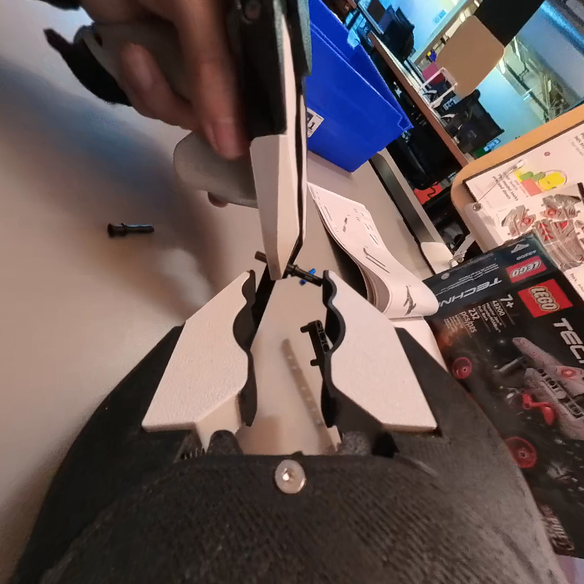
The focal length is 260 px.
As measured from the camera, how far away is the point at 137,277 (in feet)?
0.48

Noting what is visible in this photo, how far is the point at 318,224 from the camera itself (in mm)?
297

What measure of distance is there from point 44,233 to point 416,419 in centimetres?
17.9

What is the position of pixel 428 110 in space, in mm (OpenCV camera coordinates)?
(788, -1052, 1525)

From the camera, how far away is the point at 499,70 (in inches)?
189.34

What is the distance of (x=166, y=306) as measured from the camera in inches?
5.88

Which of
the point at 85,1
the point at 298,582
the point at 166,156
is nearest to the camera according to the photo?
the point at 298,582

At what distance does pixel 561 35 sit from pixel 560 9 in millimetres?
439

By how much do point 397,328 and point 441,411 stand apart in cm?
3.2

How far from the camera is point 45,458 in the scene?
0.10 metres

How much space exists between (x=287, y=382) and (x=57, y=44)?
219mm

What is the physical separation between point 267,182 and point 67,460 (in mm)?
107

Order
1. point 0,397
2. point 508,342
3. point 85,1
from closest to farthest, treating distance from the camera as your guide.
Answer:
point 0,397, point 85,1, point 508,342

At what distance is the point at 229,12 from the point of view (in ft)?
0.32

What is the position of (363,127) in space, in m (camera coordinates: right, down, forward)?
(0.097, -0.223, 0.356)

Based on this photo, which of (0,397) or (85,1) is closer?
(0,397)

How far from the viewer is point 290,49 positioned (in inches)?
4.43

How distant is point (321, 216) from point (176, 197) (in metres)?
0.17

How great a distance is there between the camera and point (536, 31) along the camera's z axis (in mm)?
4761

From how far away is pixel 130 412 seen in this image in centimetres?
6.4

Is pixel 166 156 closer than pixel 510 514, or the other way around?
pixel 510 514

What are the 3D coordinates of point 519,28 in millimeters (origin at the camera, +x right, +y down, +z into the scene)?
(1104, -1278, 1289)

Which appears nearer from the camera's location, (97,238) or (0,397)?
(0,397)
